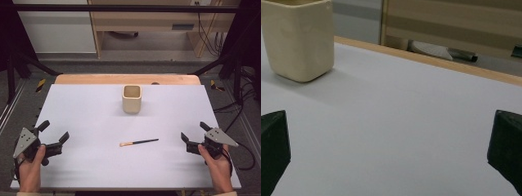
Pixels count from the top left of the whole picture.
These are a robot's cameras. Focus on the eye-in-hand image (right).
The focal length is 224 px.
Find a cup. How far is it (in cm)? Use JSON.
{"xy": [296, 36], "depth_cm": 27.9}
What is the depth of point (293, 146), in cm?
22.0
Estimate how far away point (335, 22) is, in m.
1.649
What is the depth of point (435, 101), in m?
0.303
